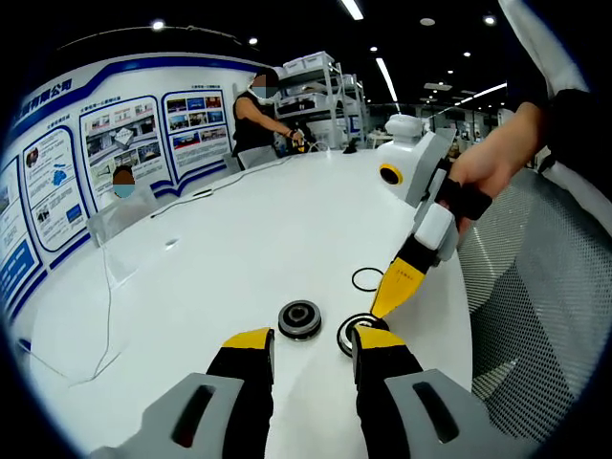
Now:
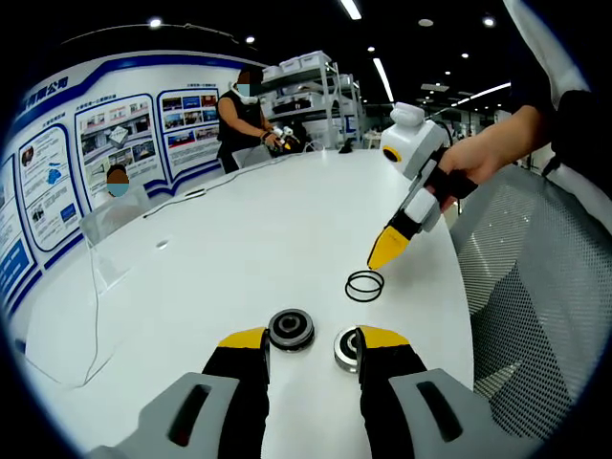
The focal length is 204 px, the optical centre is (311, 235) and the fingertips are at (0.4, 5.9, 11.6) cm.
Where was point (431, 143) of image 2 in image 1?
[436, 152]
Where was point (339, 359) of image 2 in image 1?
[345, 346]
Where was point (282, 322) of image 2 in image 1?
[291, 312]
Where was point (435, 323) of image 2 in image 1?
[435, 318]
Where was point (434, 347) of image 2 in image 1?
[433, 342]
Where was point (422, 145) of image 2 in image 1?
[424, 157]
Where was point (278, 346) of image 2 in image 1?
[287, 335]
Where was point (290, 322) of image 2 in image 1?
[298, 312]
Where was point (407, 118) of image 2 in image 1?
[406, 127]
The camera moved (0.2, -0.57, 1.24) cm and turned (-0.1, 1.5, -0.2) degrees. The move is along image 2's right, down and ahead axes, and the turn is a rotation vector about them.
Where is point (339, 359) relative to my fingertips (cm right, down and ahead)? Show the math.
Same point in image 1: (345, 346)
Lens distortion: too large to triangulate
Depth ≈ 13.8 cm
Right of the camera ≈ 2.2 cm
Down from the camera ≈ 9.7 cm
From the fingertips = (right, down, depth) − fingertips = (2.2, 9.7, 13.8) − (0.4, 5.9, 11.6) = (1.8, 3.8, 2.2) cm
Between the fingers? no
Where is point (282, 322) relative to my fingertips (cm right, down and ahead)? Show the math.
Same point in image 1: (291, 312)
Lens distortion: too large to triangulate
Depth ≈ 17.4 cm
Right of the camera ≈ -2.7 cm
Down from the camera ≈ 8.0 cm
From the fingertips = (right, down, depth) − fingertips = (-2.7, 8.0, 17.4) − (0.4, 5.9, 11.6) = (-3.1, 2.1, 5.8) cm
Between the fingers? no
